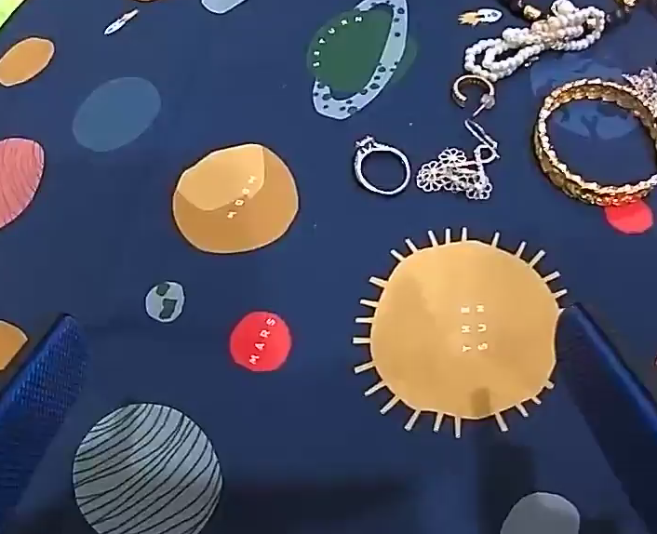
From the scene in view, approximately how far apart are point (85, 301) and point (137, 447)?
0.06m

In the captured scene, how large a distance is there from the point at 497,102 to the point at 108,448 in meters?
0.19

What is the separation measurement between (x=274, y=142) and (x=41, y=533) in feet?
0.54

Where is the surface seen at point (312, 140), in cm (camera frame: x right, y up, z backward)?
(-0.6, 4.8, -21.4)

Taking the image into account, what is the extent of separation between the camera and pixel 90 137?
22.2 centimetres

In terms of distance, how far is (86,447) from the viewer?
6.49 inches

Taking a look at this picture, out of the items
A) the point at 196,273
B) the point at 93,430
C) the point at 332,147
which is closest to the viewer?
the point at 93,430

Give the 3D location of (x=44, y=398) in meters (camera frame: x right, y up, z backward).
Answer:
(-0.053, -0.027, -0.098)

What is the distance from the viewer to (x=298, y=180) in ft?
0.68

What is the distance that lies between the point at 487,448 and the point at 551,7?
19.8 cm

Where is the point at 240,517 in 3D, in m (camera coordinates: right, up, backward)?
(-0.025, -0.075, -0.155)

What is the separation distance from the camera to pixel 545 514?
149 mm

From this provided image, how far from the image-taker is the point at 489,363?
17.2 cm

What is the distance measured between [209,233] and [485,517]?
0.13 meters

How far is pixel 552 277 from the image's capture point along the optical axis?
18.2 cm

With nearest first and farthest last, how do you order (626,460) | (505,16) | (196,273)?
(626,460) < (196,273) < (505,16)

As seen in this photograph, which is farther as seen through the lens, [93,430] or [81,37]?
[81,37]

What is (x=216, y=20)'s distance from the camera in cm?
25.0

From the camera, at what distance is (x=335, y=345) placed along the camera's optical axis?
0.18m

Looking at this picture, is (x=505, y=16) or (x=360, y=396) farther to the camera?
(x=505, y=16)

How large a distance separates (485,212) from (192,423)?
120 millimetres

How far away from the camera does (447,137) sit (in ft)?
0.69

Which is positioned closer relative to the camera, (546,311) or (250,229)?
(546,311)
